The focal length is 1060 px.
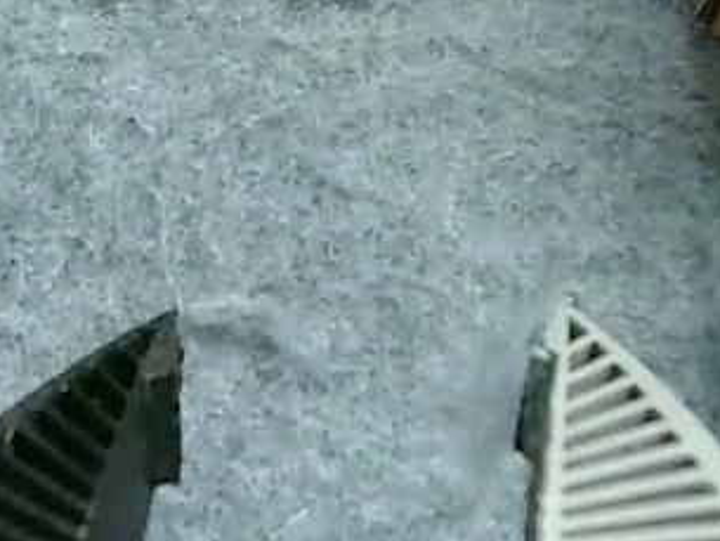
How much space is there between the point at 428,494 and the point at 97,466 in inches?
2.70

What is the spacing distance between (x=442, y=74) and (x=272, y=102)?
2.9 cm

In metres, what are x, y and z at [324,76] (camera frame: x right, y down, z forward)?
(-0.006, -0.033, 0.179)

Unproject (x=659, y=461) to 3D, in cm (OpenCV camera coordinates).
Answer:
(2.8, 1.8, 10.5)

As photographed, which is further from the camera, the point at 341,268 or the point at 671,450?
the point at 341,268

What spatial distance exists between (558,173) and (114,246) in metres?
0.073

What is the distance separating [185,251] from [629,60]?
0.260 feet

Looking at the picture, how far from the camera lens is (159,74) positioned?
17.9 cm

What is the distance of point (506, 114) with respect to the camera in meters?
0.177

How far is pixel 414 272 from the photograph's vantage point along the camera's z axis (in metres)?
0.170

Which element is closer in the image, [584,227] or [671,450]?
[671,450]

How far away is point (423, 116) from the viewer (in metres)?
0.177

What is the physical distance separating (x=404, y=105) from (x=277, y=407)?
54 millimetres

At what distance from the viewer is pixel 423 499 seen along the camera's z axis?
0.162m

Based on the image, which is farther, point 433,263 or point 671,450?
point 433,263

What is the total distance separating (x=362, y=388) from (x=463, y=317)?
0.76 inches

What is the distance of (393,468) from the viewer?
0.163 metres

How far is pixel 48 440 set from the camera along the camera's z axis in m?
0.107

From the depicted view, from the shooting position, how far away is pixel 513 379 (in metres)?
0.167

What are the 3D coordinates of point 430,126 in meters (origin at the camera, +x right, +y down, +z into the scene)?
(0.012, -0.024, 0.177)

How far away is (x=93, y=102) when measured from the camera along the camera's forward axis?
178mm
